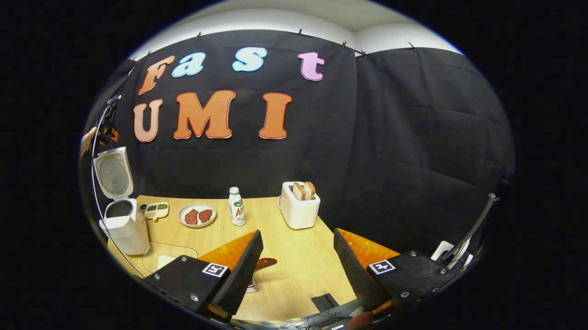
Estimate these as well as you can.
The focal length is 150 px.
[request] Next, the distance between pixel (212,157) and pixel (270,203). [cm]
[reply] Around 43.3 cm.
[request] Which object, pixel (306,255) or pixel (212,157), has more distance to the camera?
[reply] Pixel (212,157).
[request] Give me the depth of pixel (345,130). [cm]
[reply] Around 88.3 cm.
[request] Depth of pixel (291,156) minus depth of pixel (212,128) (cm)?
[reply] Around 18.8 cm.
